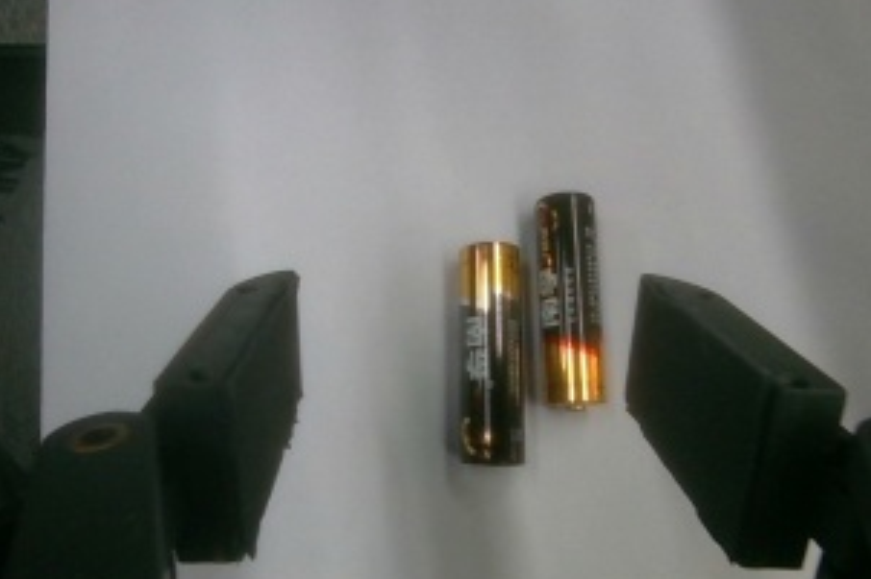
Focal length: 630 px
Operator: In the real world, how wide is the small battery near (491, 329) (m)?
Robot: 0.013
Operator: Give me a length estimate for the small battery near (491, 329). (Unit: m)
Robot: 0.048
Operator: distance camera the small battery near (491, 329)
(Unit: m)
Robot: 0.137
